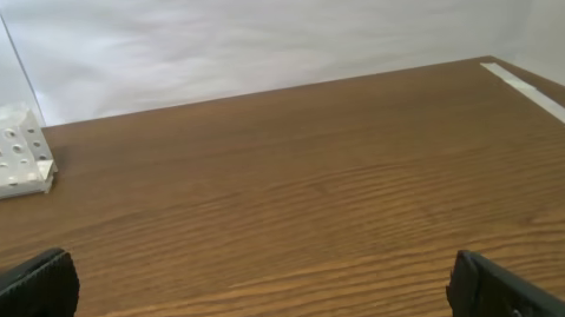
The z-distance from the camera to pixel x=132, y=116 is 601 mm.
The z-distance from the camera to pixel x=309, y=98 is 619 mm.
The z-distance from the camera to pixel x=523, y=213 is 370 mm.
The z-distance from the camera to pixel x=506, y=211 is 374 mm.
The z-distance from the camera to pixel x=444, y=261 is 327 mm.
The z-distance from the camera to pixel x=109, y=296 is 309 mm.
